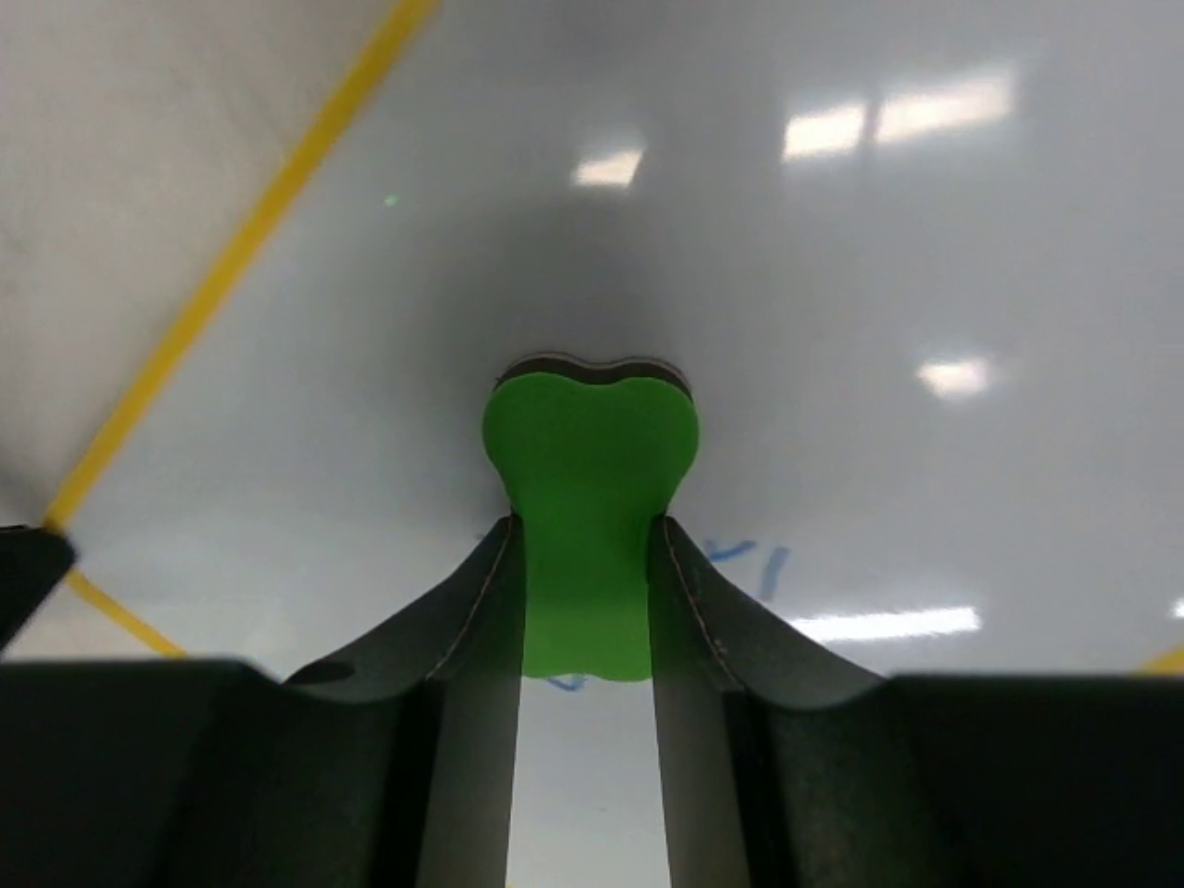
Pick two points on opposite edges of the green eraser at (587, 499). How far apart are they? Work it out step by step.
True size ≈ 6.9 cm
Opposite edges: (580, 674), (593, 365)
Apparent size = √((593 − 580)² + (674 − 365)²) = 309 px
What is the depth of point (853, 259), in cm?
14.2
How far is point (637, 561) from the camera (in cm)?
15.3
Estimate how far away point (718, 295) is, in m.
0.15
